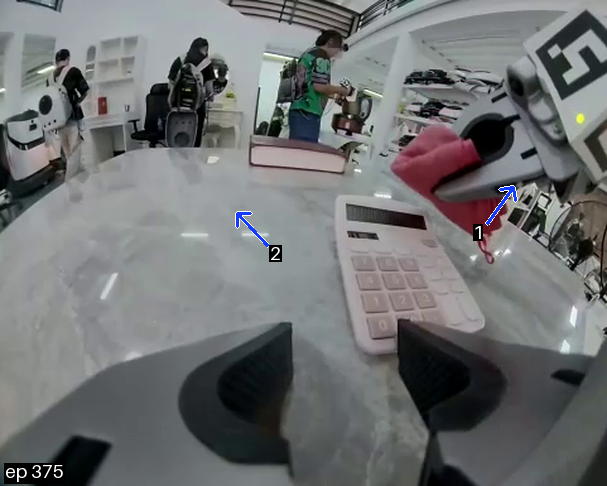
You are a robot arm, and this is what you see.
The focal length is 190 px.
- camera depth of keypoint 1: 8.3 centimetres.
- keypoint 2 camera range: 22.0 centimetres.
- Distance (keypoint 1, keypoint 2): 26.5 centimetres.
